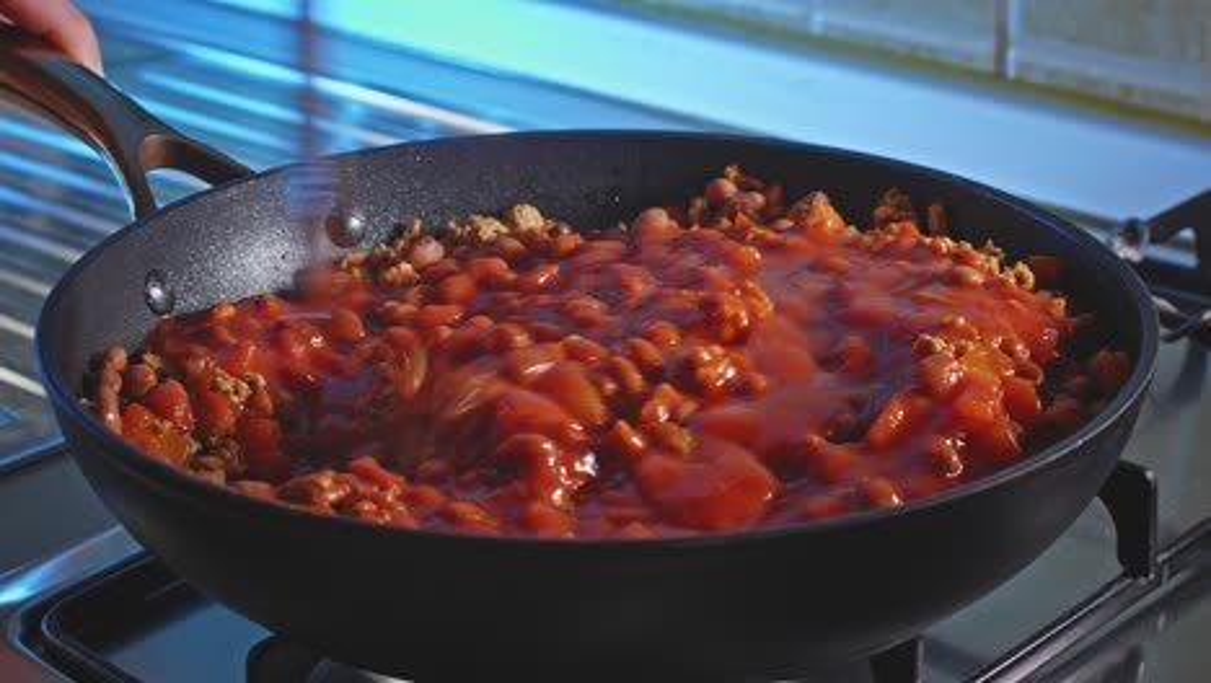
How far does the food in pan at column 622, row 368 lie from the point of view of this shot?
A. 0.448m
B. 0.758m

B.

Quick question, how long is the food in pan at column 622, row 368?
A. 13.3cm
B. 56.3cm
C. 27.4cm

C.

